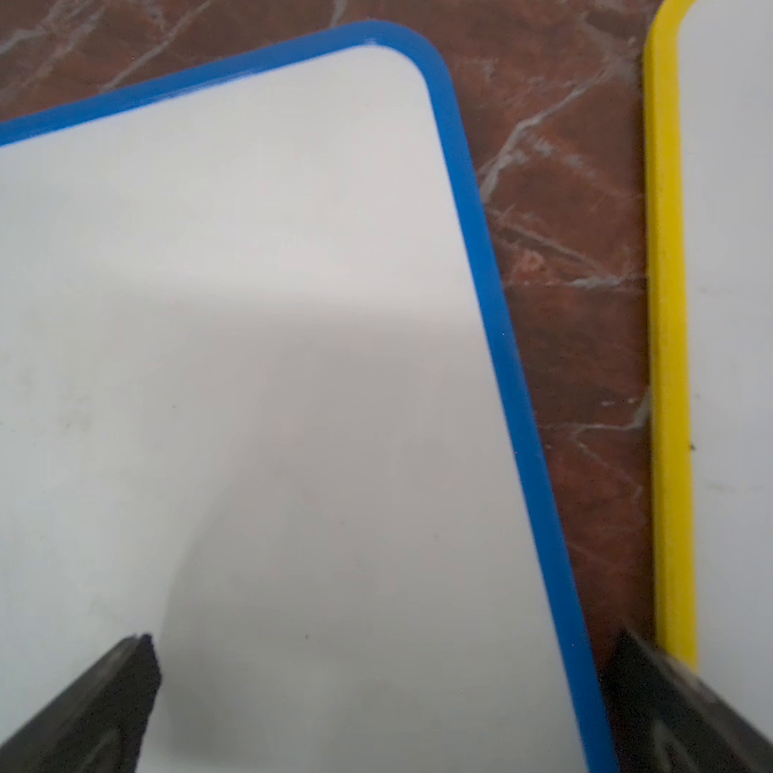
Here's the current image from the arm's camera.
Prompt: What is the whiteboard at pixel (79,360)'s position relative to the fingertips, in the tool frame?
Response: Left by 75 millimeters, up by 39 millimeters, forward by 46 millimeters

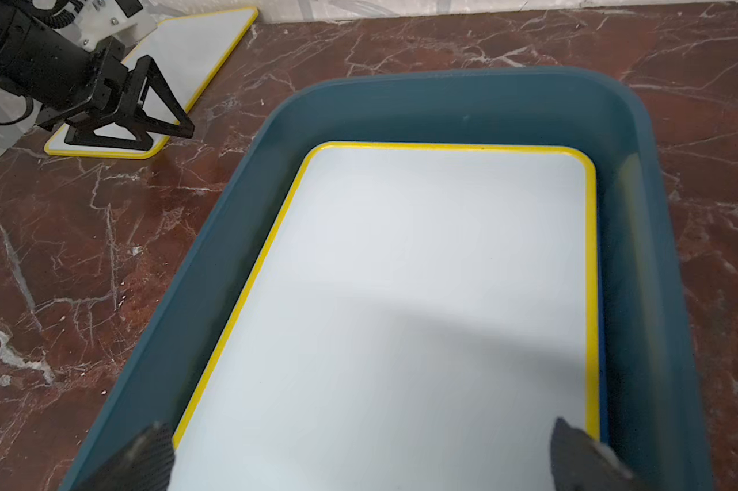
Prompt: What is the storage box at pixel (447,108)'s position relative to the fingertips, in the tool frame?
Response: Right by 64 millimeters, up by 29 millimeters, forward by 235 millimeters

